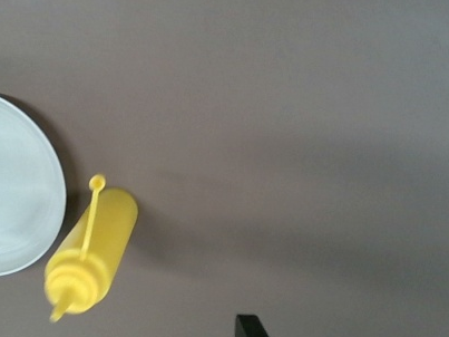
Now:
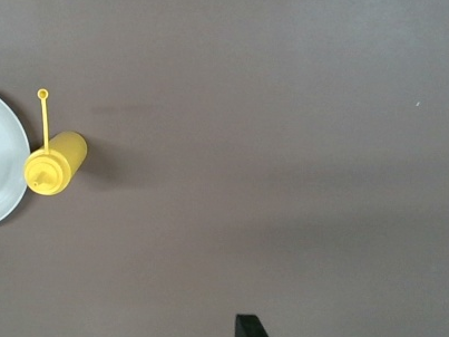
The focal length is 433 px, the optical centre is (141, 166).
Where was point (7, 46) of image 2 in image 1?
[67, 62]
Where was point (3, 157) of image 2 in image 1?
[32, 197]
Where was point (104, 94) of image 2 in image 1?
[176, 155]
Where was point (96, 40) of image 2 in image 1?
[185, 85]
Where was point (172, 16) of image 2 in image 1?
[296, 78]
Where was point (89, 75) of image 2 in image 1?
[164, 126]
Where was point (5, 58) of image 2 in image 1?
[61, 77]
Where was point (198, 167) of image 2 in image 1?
[271, 274]
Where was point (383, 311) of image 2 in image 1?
out of view
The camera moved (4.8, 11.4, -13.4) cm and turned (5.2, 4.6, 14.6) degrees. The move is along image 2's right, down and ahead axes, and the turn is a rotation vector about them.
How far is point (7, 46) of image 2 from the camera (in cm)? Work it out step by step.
Same point in image 1: (67, 62)
Lens distortion: small
Corrected for the turn = (67, 62) rotated by (-5.2, -4.6, -14.6) degrees = (13, 127)
Parallax in y = 127 - 46 = 81 px
Pixels from centre = 127 - 166 = -39 px
Depth = (focal length * move down - pixels from centre * move ahead) / parallax = (433 * 11.4 - (-39) * (-13.4)) / 81 = (4936.2 - 522.6) / 81 = 4413.6 / 81 = 54.5 cm
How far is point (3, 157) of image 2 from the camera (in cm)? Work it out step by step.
Same point in image 1: (32, 197)
Lens distortion: small
Corrected for the turn = (32, 197) rotated by (-5.2, -4.6, -14.6) degrees = (10, 270)
Parallax in y = 270 - 157 = 113 px
Pixels from centre = 270 - 166 = 104 px
Depth = (focal length * move down - pixels from centre * move ahead) / parallax = (433 * 11.4 - 104 * (-13.4)) / 113 = (4936.2 - (-1393.6)) / 113 = 6329.8 / 113 = 56.0 cm
